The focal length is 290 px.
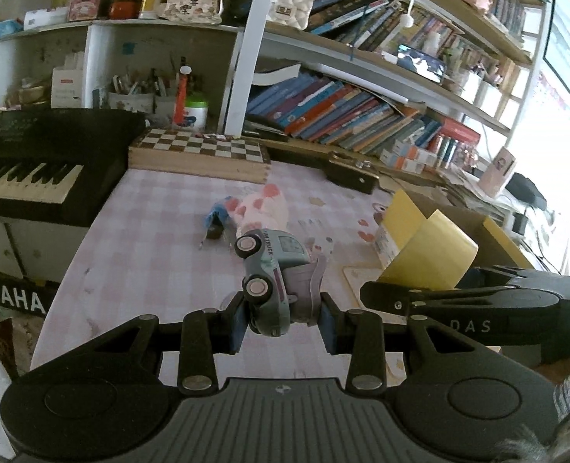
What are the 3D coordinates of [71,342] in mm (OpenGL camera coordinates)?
(-208, -109, -210)

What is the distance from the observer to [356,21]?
0.60 m

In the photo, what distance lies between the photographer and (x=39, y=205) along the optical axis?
0.34 meters

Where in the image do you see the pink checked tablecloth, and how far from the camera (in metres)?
(145, 244), 0.355 metres

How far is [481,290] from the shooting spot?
0.13 metres

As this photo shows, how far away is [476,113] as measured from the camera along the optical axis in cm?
72.4

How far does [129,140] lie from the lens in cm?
51.0

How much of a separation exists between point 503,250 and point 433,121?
22.52 inches

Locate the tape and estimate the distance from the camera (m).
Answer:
(431, 255), 0.163 m

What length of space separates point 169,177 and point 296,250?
437 mm

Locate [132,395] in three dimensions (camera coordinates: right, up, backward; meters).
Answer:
(-0.034, -0.037, -0.051)

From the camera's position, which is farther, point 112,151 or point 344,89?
point 344,89

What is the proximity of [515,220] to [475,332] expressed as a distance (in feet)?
2.91

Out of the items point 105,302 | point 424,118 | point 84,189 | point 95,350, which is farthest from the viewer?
point 424,118

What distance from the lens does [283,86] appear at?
68.5 cm

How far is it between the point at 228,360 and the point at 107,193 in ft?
1.15

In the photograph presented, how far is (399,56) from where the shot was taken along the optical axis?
635mm

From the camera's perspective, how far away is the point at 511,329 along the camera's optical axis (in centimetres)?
10.1

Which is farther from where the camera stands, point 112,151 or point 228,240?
point 112,151
